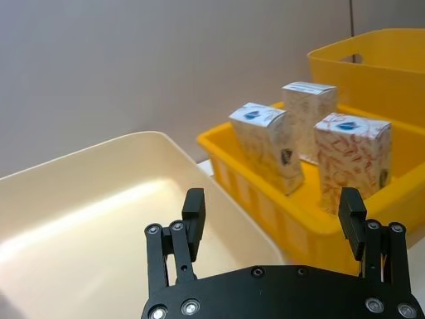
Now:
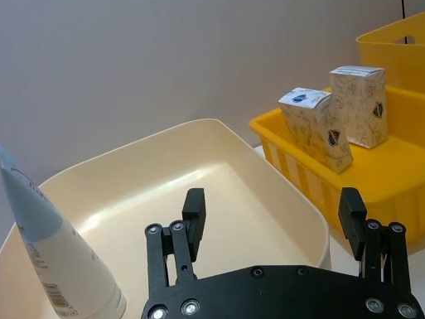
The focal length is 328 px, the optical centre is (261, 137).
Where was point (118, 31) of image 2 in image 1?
[48, 32]
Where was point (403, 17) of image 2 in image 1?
[352, 34]
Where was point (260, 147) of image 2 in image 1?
[206, 164]
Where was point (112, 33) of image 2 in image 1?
[41, 33]
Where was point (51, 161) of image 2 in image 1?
out of view
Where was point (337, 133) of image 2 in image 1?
[290, 152]
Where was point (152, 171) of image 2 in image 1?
[87, 189]
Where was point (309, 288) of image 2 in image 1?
on the gripper
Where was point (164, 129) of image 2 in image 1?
[102, 142]
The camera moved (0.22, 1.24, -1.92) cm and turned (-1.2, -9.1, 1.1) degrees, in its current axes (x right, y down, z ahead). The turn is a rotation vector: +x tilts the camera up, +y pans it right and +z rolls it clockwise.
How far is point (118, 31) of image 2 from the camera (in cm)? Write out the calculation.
Match in image 1: (48, 32)
Lens distortion: small
With the camera's turn undone = (48, 32) rotated by (1.2, 9.1, -1.1) degrees = (113, 37)
Shift in y = 37 - 31 = 6 px, too small to triangulate
Depth ≈ 40.7 cm
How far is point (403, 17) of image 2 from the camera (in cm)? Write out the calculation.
Match in image 1: (352, 34)
Lens distortion: small
With the camera's turn undone = (352, 34) rotated by (1.2, 9.1, -1.1) degrees = (410, 18)
Shift in x = 410 - 403 = 7 px, too small to triangulate
Depth ≈ 57.3 cm
